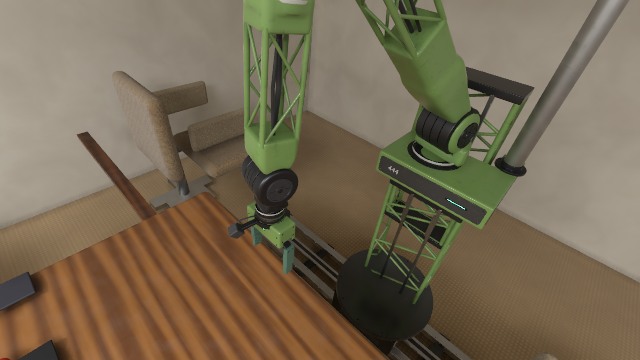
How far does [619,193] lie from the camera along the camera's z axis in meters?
1.87

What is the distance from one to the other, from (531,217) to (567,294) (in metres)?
0.61

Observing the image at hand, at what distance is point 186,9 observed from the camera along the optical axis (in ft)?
6.76

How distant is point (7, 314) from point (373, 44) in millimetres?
2725

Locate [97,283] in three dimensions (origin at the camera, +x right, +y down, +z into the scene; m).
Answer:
(-0.658, 0.306, 0.872)

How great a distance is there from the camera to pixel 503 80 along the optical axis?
0.89 metres

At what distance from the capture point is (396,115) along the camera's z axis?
2745mm

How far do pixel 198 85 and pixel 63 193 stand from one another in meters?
1.20

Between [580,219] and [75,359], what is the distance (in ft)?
9.16

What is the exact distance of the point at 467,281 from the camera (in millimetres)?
1887

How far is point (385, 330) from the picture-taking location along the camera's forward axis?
1.34m

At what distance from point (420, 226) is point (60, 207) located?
7.857 feet

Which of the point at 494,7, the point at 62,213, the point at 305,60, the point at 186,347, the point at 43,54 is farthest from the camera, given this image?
the point at 62,213

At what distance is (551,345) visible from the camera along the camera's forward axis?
161.7cm

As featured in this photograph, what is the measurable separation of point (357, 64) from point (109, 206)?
2.37m

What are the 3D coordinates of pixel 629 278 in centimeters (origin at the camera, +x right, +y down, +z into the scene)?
(211.6, 67.3, 201.6)

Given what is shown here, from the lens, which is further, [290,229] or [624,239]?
[624,239]

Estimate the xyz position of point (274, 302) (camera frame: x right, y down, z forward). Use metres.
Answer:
(-0.135, 0.363, 0.874)

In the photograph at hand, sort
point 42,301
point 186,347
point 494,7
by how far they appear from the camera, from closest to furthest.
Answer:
point 186,347
point 42,301
point 494,7

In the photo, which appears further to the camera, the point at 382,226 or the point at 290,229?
the point at 382,226

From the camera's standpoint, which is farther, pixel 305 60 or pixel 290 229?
pixel 290 229

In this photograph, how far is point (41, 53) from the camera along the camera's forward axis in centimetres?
163.7

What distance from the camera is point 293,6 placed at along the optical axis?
368 mm
